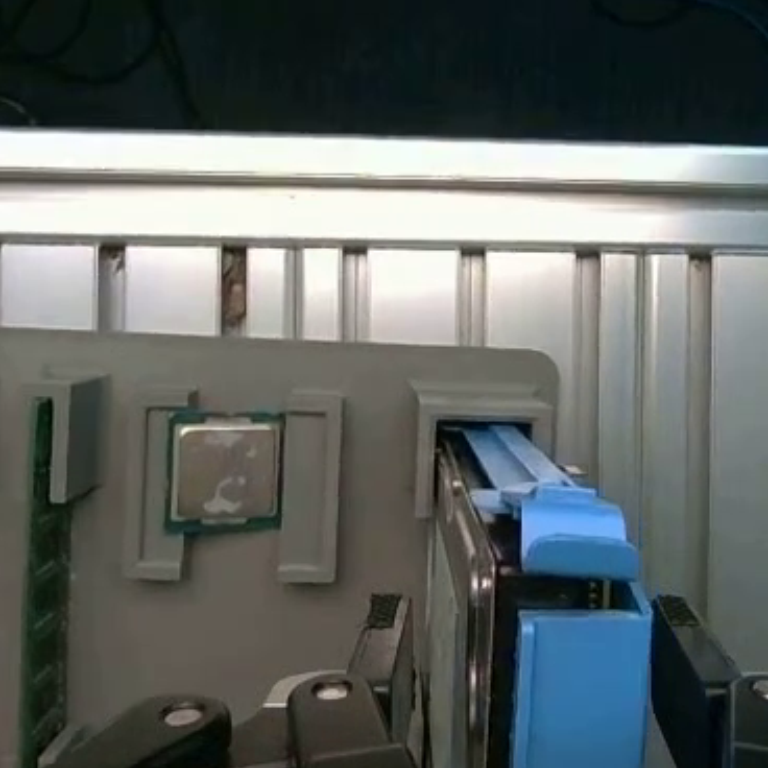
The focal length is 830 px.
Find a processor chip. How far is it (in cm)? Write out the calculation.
Pixel: (222, 453)
Endpoints: (222, 530), (226, 415)
Size in pixels = sqrt((226 - 222)^2 + (530 - 415)^2) = 115 px
Real size: about 3.6 cm
Depth = focal length * real size / size in pixels = 830 * 3.6 / 115 = 26.0 cm
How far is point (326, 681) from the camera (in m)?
0.110
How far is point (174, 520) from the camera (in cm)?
25.5
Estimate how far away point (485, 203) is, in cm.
28.3
